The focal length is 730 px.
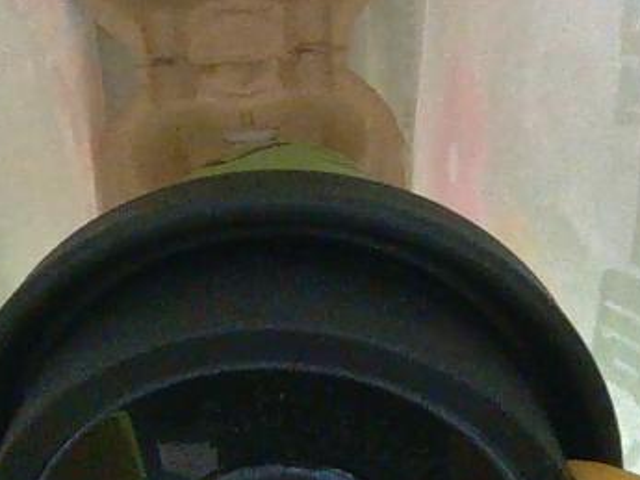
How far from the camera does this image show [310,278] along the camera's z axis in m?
0.077

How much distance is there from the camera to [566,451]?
0.095 m

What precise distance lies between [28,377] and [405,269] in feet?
0.153

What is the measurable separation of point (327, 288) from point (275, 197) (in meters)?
0.012

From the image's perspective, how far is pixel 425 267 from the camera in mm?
85

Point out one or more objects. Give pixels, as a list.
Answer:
- brown cup tray [225,10]

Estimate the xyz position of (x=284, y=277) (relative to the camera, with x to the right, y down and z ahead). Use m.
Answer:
(-0.004, 0.004, 0.077)

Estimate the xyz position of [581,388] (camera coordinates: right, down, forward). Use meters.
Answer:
(0.032, 0.018, 0.092)

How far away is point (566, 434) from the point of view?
94 mm

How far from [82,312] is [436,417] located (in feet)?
0.134

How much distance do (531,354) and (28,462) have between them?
0.059m

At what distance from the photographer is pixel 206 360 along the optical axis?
70mm

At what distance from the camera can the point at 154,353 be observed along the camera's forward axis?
0.228ft

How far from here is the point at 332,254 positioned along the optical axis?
0.269ft

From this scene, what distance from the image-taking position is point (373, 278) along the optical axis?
0.264 ft
